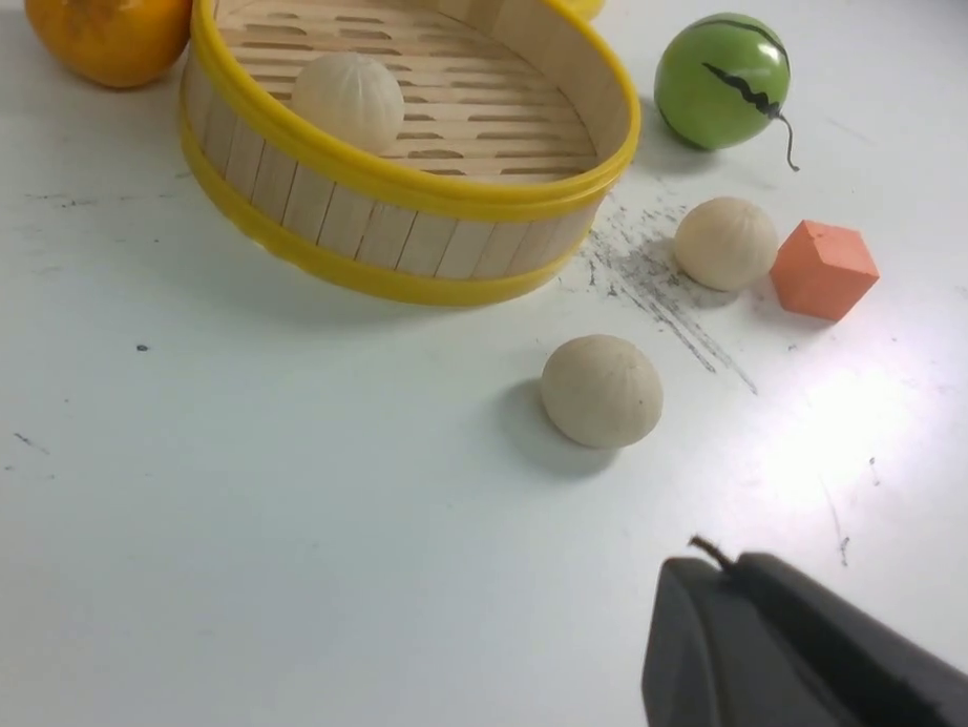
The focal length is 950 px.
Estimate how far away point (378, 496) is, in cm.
37.0
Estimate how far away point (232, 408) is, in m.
0.378
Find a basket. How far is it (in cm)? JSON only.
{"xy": [445, 222], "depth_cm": 40.7}
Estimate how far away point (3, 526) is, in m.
0.323
